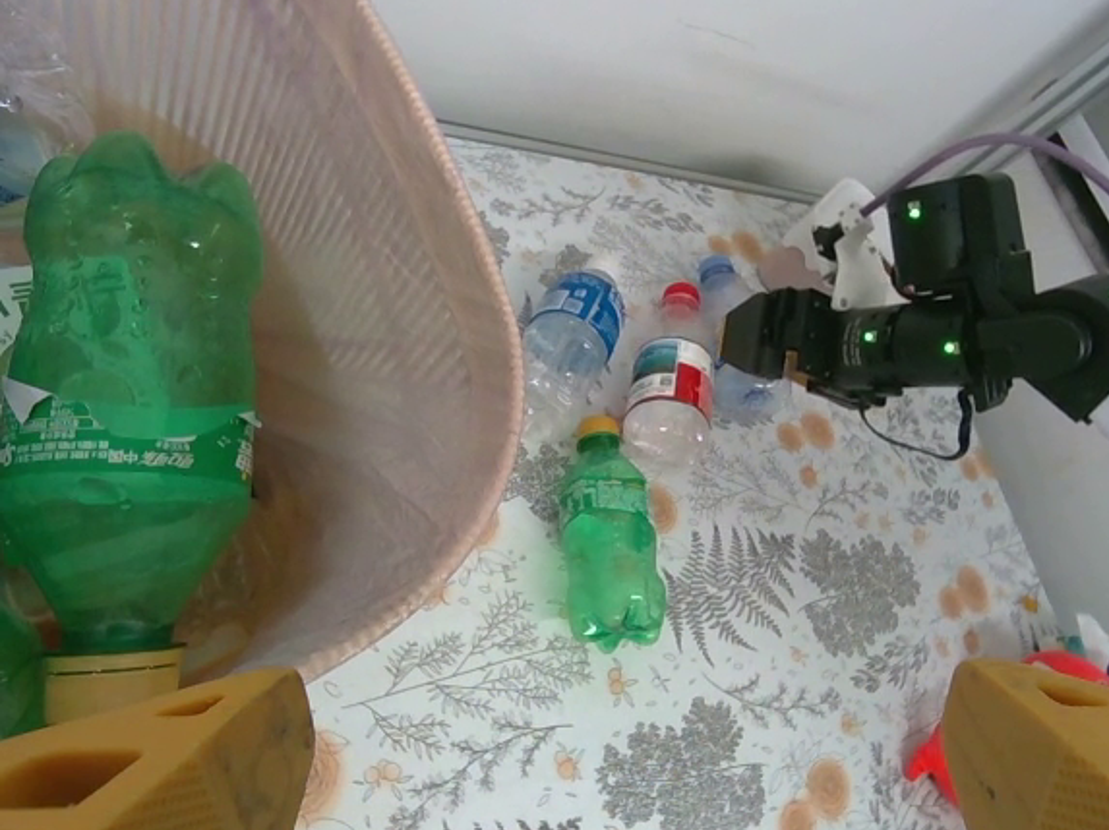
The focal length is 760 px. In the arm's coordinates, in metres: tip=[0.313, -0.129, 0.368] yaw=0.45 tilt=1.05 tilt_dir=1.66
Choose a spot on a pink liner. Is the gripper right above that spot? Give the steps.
Pink liner: pixel (389, 343)
Going straight down, the gripper lands at: (252, 806)
Error right in the picture ≈ -0.014 m (as if seen from straight overhead; perspective puts the point's pixel right of the landing spot)
Error up in the picture ≈ 0.118 m
Picture right, in the arm's axes = (cos(yaw), sin(yaw)) = (cos(0.45), sin(0.45)) = (0.900, 0.435)
Picture up, in the arm's axes = (-sin(yaw), cos(yaw)) = (-0.435, 0.900)
Move = error right * picture right + error up * picture up = -0.014 * (0.900, 0.435) + 0.118 * (-0.435, 0.900) = (-0.064, 0.100) m
Target = tip + move = (0.313, -0.129) + (-0.064, 0.100) = (0.249, -0.029) m
Distance to move = sqrt((-0.064)^2 + 0.100^2) = 0.119 m
Lined up (within 0.02 m)? 0.119 >= 0.02, so no
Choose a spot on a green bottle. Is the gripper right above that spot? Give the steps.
Green bottle: pixel (126, 399)
Going straight down, the gripper lands at: (252, 806)
Error right in the picture ≈ -0.075 m
Error up in the picture ≈ 0.083 m
Picture right, in the arm's axes = (cos(yaw), sin(yaw)) = (cos(0.45), sin(0.45)) = (0.900, 0.435)
Picture up, in the arm's axes = (-sin(yaw), cos(yaw)) = (-0.435, 0.900)
Move = error right * picture right + error up * picture up = -0.075 * (0.900, 0.435) + 0.083 * (-0.435, 0.900) = (-0.104, 0.042) m
Target = tip + move = (0.313, -0.129) + (-0.104, 0.042) = (0.209, -0.087) m
Distance to move = sqrt((-0.104)^2 + 0.042^2) = 0.112 m
Lined up (within 0.02 m)? 0.112 >= 0.02, so no
